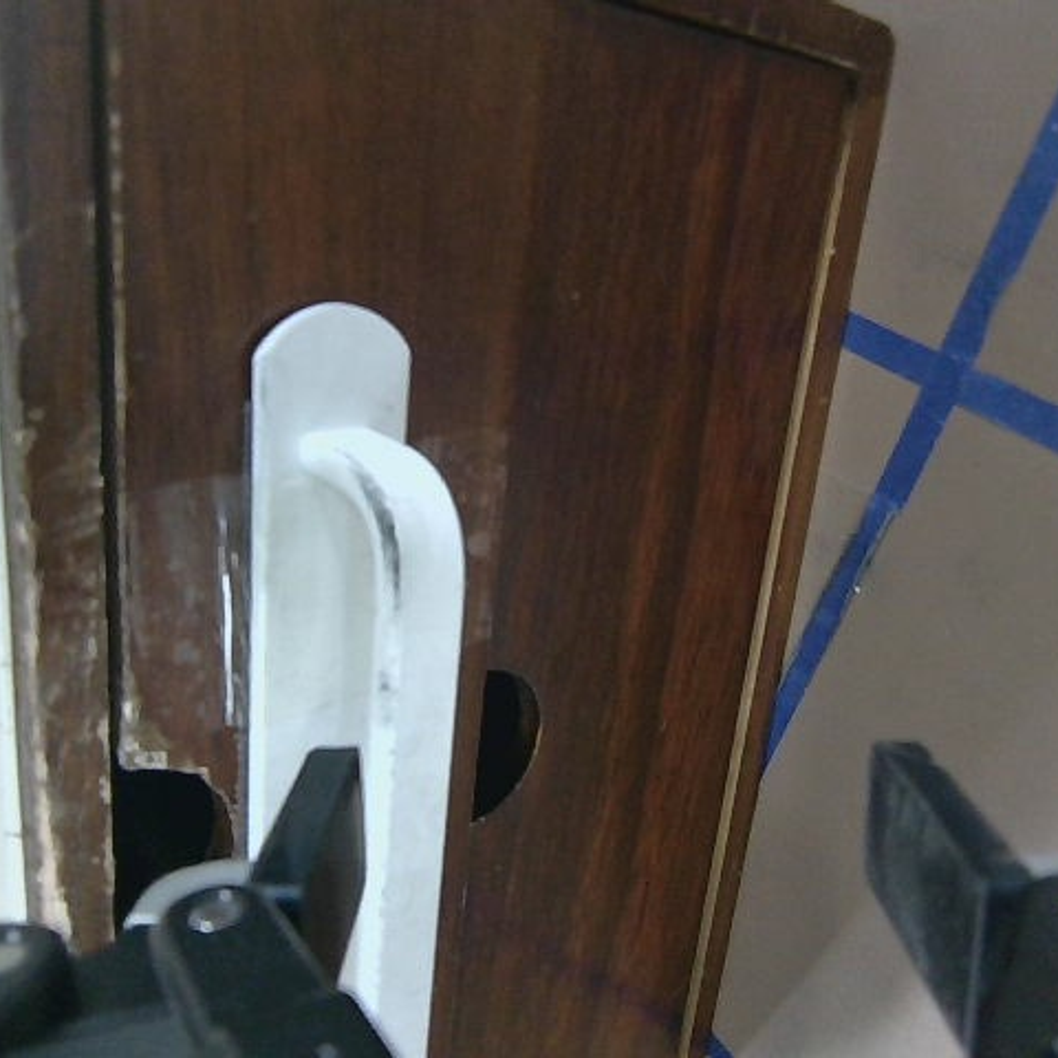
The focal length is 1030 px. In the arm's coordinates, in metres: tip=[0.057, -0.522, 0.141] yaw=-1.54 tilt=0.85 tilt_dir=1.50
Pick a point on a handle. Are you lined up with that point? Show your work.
Handle: at (386, 649)
Spot straight below the gripper: (1029, 629)
Offset right in the image ≈ -0.026 m
Offset up in the image ≈ 0.020 m
Image right, in the arm's axes = (cos(yaw), sin(yaw)) = (cos(-1.54), sin(-1.54)) = (0.031, -1.000)
Image up, in the arm's axes = (-sin(yaw), cos(yaw)) = (1.000, 0.031)
Move = offset right × image right + offset up × image up = -0.026 × (0.031, -1.000) + 0.020 × (1.000, 0.031) = (0.019, 0.027) m
New position = tip + move = (0.057, -0.522) + (0.019, 0.027) = (0.076, -0.495) m
Distance to move = √(0.019² + 0.027²) = 0.033 m
Lined up (within 0.02 m)? 0.033 ≥ 0.02, so no
